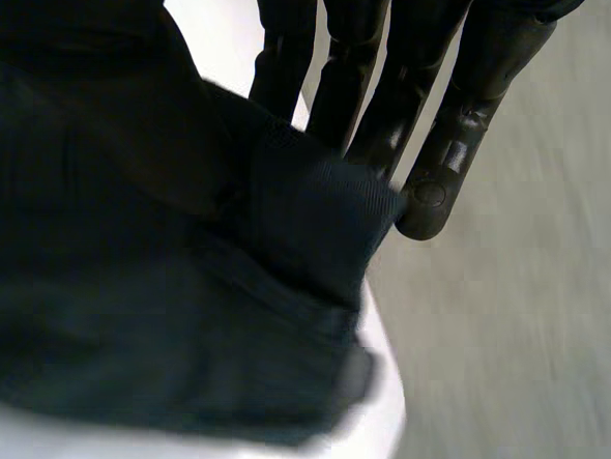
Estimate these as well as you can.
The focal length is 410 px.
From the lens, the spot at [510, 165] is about 0.55 m away.
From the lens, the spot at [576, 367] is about 0.55 m away.
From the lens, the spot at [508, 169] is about 0.55 m away.
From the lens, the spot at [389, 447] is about 0.53 m away.
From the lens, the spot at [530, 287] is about 0.56 m away.
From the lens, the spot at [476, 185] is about 0.57 m away.
